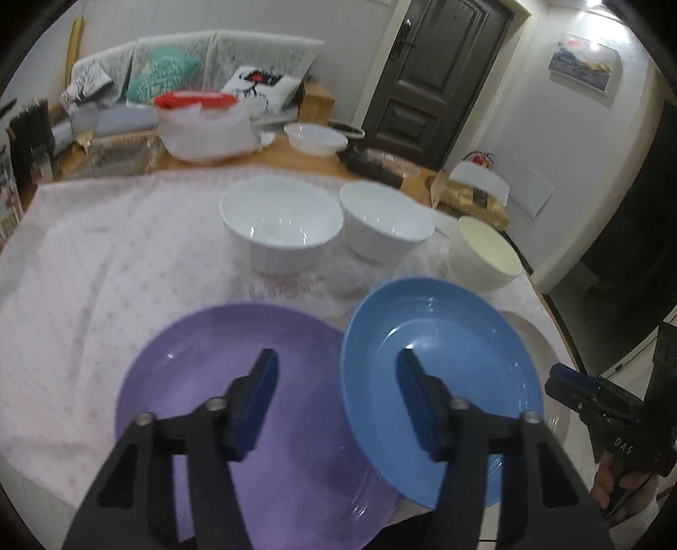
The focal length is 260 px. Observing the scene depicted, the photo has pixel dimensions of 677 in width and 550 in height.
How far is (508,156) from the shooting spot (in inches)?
58.99

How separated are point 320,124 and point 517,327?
3.290 feet

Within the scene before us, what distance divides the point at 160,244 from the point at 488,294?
43.8 cm

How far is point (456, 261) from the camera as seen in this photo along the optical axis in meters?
0.320

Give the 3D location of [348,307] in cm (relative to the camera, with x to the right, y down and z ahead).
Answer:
(1.0, 2.1, 25.2)

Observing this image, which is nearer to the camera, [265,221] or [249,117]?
[265,221]

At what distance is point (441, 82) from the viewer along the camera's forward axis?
1.467 m

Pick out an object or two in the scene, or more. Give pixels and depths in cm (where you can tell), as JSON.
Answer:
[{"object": "bagged red-lidded tub", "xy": [198, 122], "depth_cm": 29.5}, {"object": "wooden table", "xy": [297, 163], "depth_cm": 44.8}, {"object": "purple plate", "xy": [203, 372], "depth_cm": 16.7}, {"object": "blue plate", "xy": [460, 339], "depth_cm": 22.4}, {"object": "shallow white dish", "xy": [314, 138]}]

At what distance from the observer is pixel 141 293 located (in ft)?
0.625

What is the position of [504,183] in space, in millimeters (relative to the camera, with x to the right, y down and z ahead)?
(345, -211, 424)

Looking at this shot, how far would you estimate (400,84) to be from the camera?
1500 millimetres

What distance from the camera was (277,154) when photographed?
0.451 metres

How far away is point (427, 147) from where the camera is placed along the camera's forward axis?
195.5 centimetres

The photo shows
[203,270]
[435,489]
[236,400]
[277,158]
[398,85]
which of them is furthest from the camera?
[398,85]

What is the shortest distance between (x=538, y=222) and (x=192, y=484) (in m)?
1.946

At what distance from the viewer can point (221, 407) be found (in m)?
0.072

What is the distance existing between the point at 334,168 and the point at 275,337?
1.286 feet

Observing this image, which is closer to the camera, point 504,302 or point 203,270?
point 203,270
